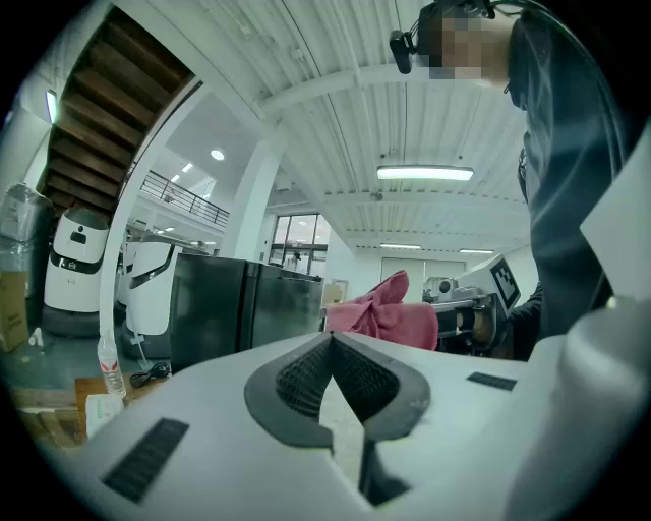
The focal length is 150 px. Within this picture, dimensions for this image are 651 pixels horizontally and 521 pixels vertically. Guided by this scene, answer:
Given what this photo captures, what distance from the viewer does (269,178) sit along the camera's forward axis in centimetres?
145.6

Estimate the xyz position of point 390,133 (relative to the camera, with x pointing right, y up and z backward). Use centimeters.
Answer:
(73.3, 146.5, -148.4)

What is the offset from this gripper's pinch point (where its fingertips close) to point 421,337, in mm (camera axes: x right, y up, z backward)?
(73, -19, -4)

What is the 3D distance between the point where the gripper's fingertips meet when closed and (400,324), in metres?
0.063

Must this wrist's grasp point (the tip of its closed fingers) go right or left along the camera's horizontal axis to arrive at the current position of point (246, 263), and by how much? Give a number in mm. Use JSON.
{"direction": "left", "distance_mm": 177}

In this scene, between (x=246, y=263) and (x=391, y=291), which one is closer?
(x=391, y=291)

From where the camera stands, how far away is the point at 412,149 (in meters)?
1.609

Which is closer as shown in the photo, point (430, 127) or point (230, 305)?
point (230, 305)

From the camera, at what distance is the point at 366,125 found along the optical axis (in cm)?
144.0

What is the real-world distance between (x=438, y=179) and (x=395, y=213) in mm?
1369

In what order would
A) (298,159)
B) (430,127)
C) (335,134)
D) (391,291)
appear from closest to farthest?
(391,291), (430,127), (335,134), (298,159)

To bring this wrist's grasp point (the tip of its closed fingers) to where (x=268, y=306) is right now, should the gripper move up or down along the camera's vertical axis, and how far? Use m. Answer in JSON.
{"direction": "down", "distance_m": 0.059}

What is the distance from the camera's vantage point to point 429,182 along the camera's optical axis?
2128mm

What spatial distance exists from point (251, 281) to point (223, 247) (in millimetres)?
1259

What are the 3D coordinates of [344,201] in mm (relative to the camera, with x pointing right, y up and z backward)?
(296, 1040, -2867)

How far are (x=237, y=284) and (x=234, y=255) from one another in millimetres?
1054

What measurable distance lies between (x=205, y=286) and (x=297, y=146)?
2218 millimetres

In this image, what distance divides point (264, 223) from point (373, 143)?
25.608ft

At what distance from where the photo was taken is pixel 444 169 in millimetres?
1403

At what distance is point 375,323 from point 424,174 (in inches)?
83.02

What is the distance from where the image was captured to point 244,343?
0.880ft

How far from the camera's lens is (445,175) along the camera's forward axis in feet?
4.853

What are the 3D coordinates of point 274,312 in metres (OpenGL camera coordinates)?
(-0.129, -0.135, -0.337)

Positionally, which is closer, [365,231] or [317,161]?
[317,161]

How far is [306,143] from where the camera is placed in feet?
5.987

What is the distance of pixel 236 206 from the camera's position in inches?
51.37

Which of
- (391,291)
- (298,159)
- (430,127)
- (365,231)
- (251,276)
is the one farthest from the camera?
(365,231)
